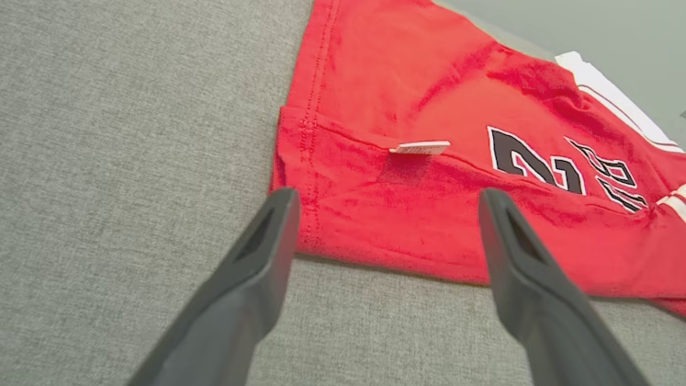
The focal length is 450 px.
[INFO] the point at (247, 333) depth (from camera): 7.6cm
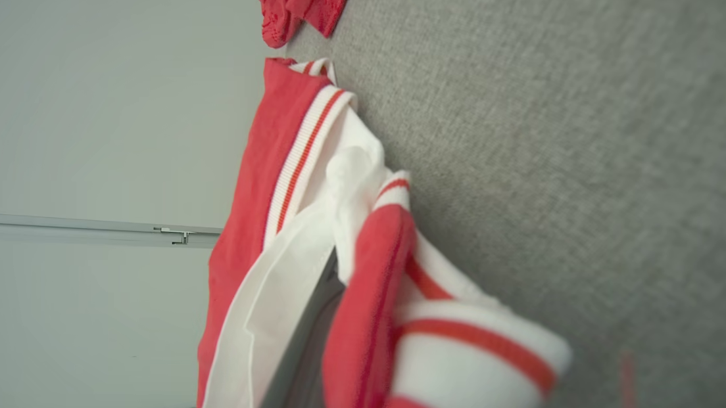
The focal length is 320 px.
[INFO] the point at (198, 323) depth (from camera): 95.0cm
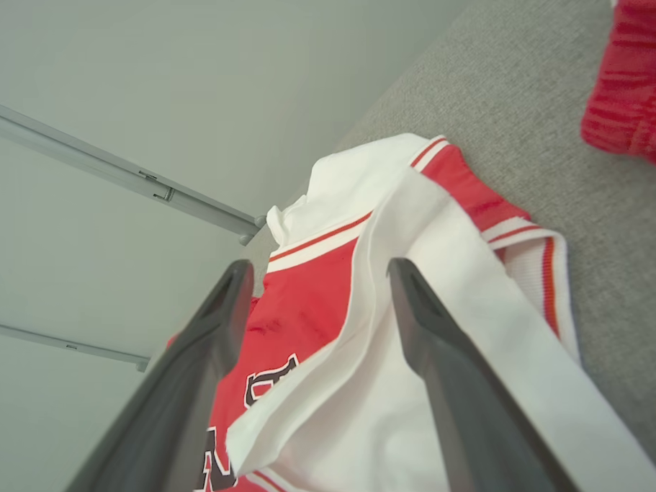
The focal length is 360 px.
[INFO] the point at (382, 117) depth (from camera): 25.0cm
